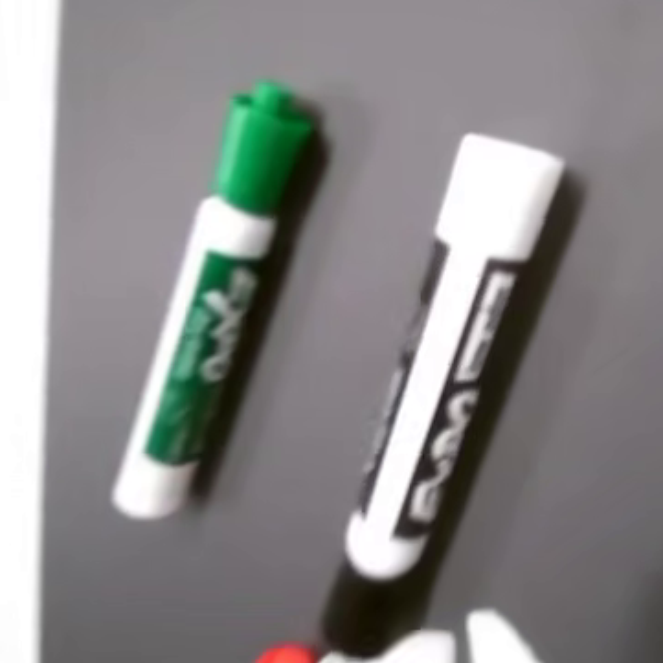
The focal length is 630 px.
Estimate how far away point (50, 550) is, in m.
0.249
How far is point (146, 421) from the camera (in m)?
0.175
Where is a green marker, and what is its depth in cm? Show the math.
Pixel: (267, 131)
Opposite edges: (176, 291), (246, 313)
Size in pixels = sqrt((246 - 176)**2 + (313 - 291)**2) = 73 px
Actual size ~ 1.8 cm
Depth = focal length * actual size / size in pixels = 630 * 1.8 / 73 = 15.5 cm
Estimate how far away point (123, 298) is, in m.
0.202
